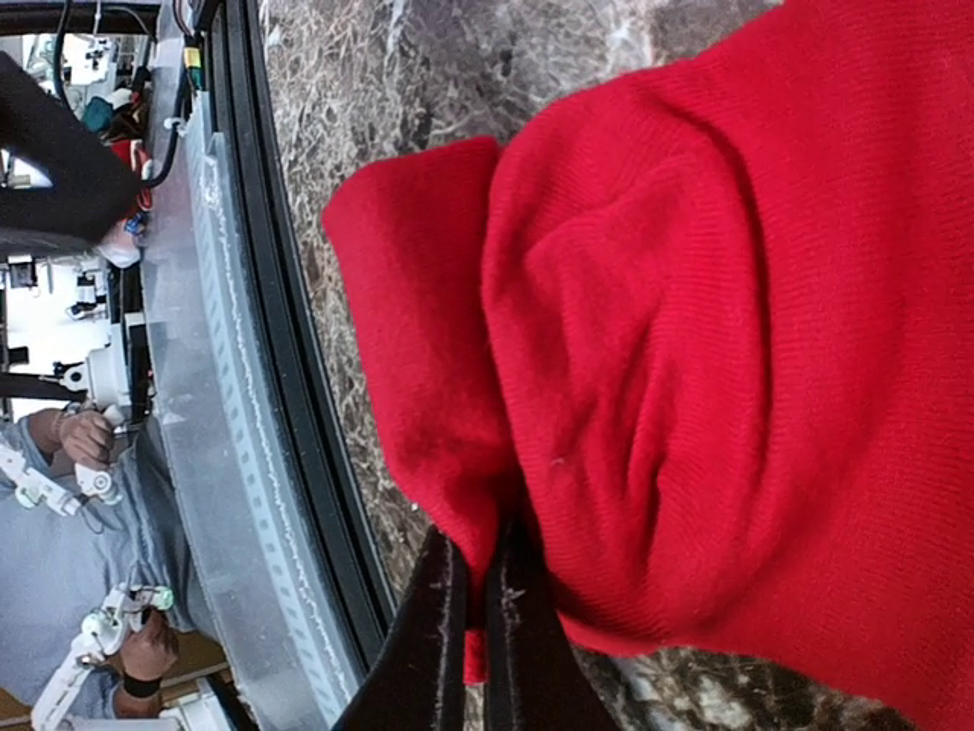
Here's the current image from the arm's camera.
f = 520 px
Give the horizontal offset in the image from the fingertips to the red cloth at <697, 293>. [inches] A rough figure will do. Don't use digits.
Right one inch.
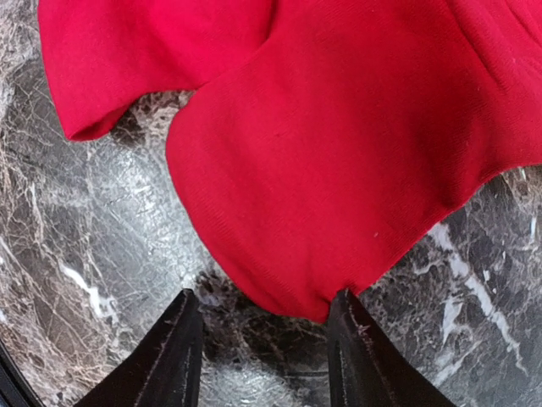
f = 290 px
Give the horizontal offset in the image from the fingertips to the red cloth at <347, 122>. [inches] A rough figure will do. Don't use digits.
Right one inch.
